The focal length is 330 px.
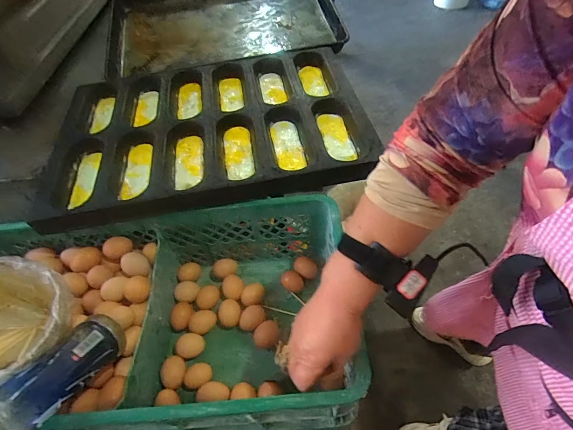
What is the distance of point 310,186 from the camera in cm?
57.7

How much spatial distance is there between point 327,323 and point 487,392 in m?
0.94

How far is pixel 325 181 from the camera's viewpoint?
57.4cm

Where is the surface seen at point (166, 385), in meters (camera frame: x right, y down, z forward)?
(-0.197, 0.280, 0.551)

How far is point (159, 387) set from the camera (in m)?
0.56

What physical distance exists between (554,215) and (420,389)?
1.02 m

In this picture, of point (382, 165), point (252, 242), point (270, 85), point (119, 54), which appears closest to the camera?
point (382, 165)

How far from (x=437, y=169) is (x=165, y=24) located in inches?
37.77

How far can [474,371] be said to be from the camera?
40.94 inches

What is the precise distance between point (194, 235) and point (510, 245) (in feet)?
1.66

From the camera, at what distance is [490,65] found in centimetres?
24.6

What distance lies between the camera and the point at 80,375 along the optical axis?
418 millimetres

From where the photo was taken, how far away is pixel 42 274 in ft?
1.53

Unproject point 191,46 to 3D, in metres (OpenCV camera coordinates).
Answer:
(-0.256, -0.455, 0.901)

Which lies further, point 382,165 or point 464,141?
point 382,165

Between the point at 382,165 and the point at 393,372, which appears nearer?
the point at 382,165

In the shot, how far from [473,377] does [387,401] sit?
0.28 metres

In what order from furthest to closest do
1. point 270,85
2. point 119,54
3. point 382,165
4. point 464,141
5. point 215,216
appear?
point 119,54 > point 270,85 > point 215,216 > point 382,165 > point 464,141

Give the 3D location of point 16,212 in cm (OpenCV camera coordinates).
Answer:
(-66.2, -0.5, 82.0)

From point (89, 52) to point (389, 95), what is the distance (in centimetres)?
166.4

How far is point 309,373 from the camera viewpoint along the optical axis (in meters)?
0.37

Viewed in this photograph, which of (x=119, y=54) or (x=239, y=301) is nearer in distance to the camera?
(x=239, y=301)

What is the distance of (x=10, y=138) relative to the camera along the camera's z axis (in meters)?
0.81
